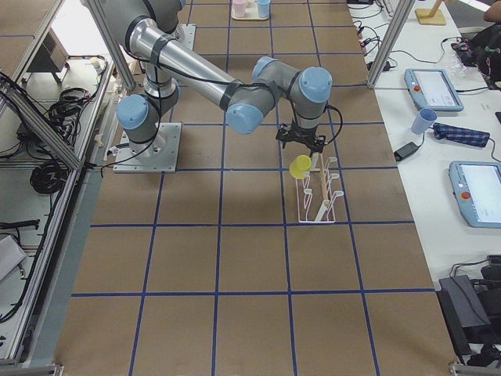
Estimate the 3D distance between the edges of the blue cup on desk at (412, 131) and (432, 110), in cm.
12.1
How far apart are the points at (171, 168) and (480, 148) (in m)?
1.375
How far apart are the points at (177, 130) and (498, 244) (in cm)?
135.5
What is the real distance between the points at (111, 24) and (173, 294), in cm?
78.7
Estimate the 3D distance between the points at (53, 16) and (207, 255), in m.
1.768
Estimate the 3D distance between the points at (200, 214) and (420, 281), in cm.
79.2
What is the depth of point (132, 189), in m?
1.139
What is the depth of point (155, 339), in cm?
88.2
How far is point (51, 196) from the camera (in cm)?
185.6
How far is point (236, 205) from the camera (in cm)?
110.2
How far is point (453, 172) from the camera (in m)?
1.210
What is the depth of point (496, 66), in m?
1.734
